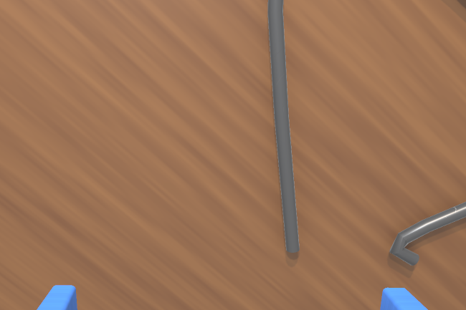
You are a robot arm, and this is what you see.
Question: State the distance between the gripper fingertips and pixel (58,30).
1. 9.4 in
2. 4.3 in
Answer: 2

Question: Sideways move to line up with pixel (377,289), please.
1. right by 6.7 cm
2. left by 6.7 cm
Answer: 1

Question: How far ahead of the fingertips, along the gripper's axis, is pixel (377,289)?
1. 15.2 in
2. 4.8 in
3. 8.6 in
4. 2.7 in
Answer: 4

